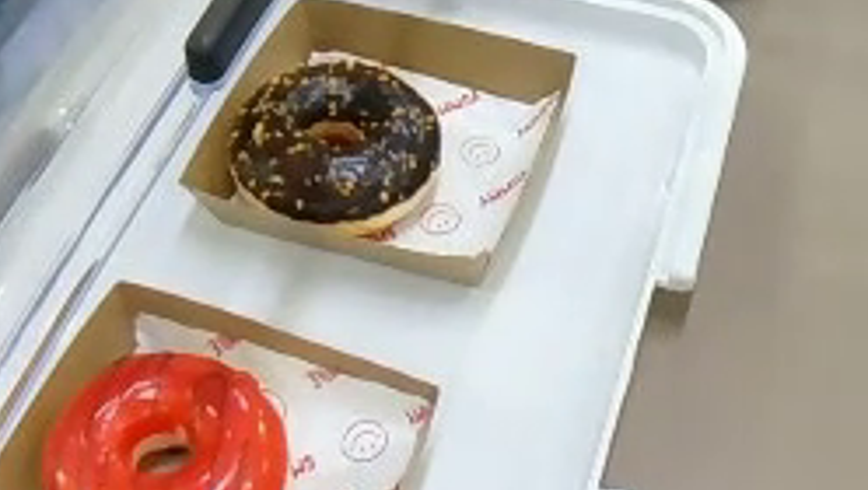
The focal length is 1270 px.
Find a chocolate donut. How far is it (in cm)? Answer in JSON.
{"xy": [330, 148], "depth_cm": 55.8}
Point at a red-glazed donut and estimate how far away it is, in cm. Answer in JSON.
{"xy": [169, 456], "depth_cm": 44.8}
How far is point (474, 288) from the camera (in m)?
0.54
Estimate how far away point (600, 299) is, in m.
0.55
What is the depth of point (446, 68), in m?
0.62
